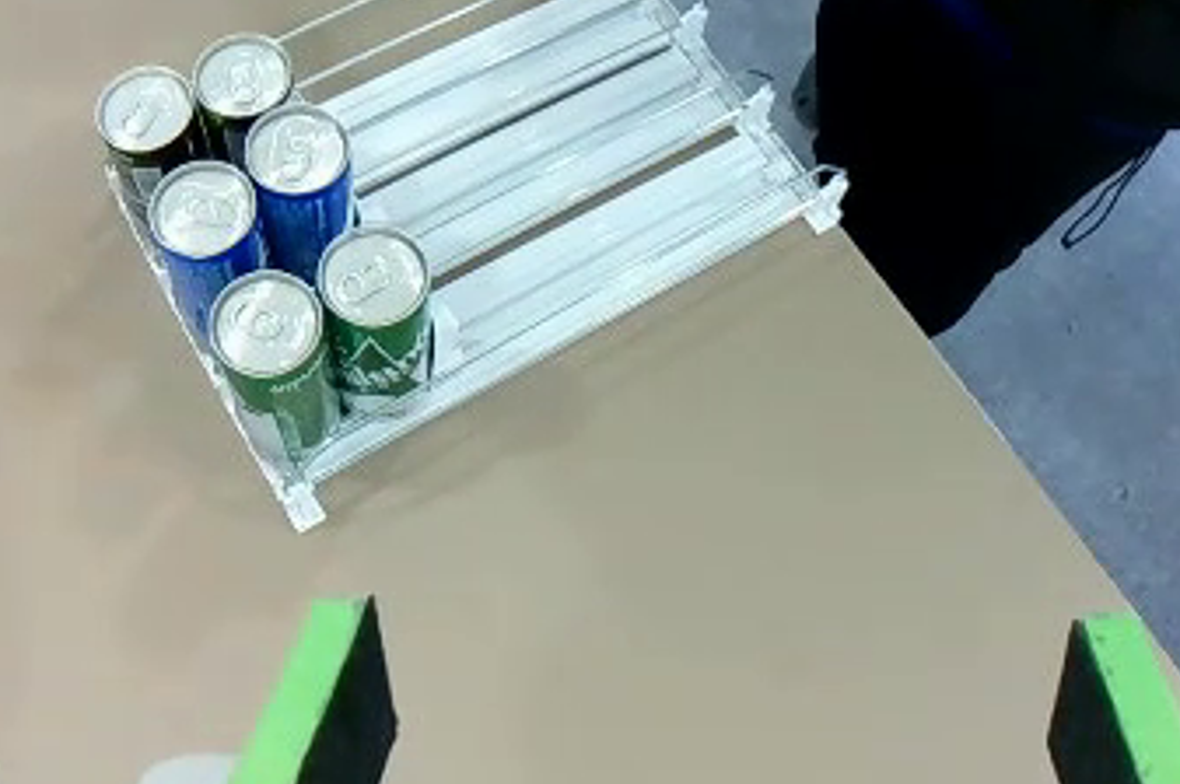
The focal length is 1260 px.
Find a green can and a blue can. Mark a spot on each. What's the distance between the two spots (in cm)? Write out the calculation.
Green can: pixel (372, 274), depth ≈ 56.5 cm
Blue can: pixel (295, 148), depth ≈ 58.4 cm
Offset in the image plane ≈ 7.6 cm
Depth offset = 58.4 - 56.5 = 1.9 cm
Total distance = √(offset in the image plane² + depth offset²) = √(7.6² + 1.9²) = 7.8 cm
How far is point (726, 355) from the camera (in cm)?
73.5
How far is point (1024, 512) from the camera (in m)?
0.72
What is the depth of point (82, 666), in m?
0.59
